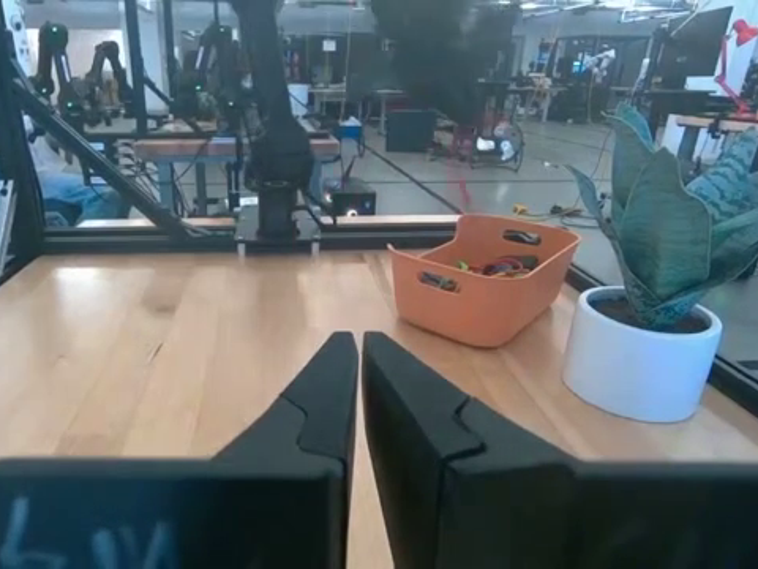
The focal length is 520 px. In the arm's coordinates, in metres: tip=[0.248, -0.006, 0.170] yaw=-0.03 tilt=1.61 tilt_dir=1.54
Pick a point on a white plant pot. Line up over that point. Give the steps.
White plant pot: pixel (635, 370)
Going straight down, the gripper lands: below the image
Gap right in the image ≈ 0.228 m
Gap up in the image ≈ 0.233 m
Image right, in the arm's axes = (cos(yaw), sin(yaw)) = (cos(-0.03), sin(-0.03)) = (1.000, -0.030)
Image up, in the arm's axes = (-sin(yaw), cos(yaw)) = (0.030, 1.000)
Move = gap right × image right + gap up × image up = 0.228 × (1.000, -0.030) + 0.233 × (0.030, 1.000) = (0.235, 0.226) m
Target = tip + move = (0.248, -0.006) + (0.235, 0.226) = (0.483, 0.220) m
Length of the move = √(0.235² + 0.226²) = 0.326 m
Lined up to begin with (within 0.02 m)? 0.326 ≥ 0.02, so no
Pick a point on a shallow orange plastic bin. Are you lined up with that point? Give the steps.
Shallow orange plastic bin: pixel (474, 307)
Going straight down, the gripper lands: below the image
Gap right in the image ≈ 0.144 m
Gap up in the image ≈ 0.342 m
Image right, in the arm's axes = (cos(yaw), sin(yaw)) = (cos(-0.03), sin(-0.03)) = (1.000, -0.030)
Image up, in the arm's axes = (-sin(yaw), cos(yaw)) = (0.030, 1.000)
Move = gap right × image right + gap up × image up = 0.144 × (1.000, -0.030) + 0.342 × (0.030, 1.000) = (0.154, 0.338) m
Target = tip + move = (0.248, -0.006) + (0.154, 0.338) = (0.402, 0.332) m
Length of the move = √(0.154² + 0.338²) = 0.371 m
Lined up (within 0.02 m)? 0.371 ≥ 0.02, so no
